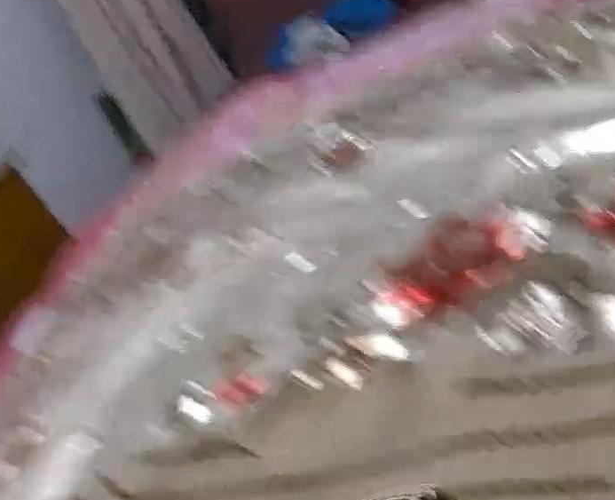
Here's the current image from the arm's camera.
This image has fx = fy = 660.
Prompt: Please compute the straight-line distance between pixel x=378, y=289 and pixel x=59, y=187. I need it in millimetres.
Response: 2032 millimetres

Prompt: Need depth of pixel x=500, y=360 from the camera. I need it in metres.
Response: 0.305 metres

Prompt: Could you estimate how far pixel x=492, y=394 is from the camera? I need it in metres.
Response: 0.287 metres

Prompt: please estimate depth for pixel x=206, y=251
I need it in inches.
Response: 26.0 inches

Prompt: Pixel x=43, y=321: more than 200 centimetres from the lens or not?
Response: No

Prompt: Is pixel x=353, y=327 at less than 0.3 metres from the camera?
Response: No

